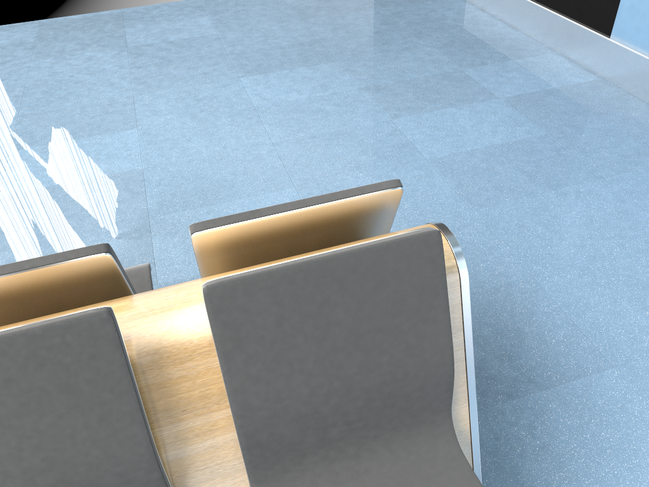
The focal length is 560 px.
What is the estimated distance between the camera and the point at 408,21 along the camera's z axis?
4.73m

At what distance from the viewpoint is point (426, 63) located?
13.2ft

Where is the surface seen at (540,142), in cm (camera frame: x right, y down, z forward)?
(120, -56, 311)

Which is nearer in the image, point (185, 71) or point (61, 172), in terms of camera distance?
point (61, 172)

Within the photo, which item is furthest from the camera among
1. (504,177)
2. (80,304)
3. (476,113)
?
(476,113)

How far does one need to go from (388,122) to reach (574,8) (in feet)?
6.93

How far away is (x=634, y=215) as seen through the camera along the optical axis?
2579 mm

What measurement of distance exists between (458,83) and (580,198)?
4.58 feet

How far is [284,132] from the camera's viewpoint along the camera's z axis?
3.34 meters

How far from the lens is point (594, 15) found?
163 inches

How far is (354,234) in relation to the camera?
1.41m

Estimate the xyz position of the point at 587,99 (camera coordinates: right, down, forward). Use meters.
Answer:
(1.63, -0.90, 3.49)

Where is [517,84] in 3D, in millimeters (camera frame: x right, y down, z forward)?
(1268, -1044, 3694)

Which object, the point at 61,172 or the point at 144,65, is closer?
the point at 61,172

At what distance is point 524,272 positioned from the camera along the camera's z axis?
232 centimetres

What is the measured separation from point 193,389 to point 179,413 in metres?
0.06

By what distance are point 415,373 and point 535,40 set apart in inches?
151

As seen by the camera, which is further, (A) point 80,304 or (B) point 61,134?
(B) point 61,134

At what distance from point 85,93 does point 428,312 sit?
11.5 feet

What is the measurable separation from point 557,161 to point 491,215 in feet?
2.08

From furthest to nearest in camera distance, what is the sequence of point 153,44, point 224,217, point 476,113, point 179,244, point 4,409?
1. point 153,44
2. point 476,113
3. point 179,244
4. point 224,217
5. point 4,409

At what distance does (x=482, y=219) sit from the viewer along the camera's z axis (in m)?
2.61

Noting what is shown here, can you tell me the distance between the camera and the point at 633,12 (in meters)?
3.40
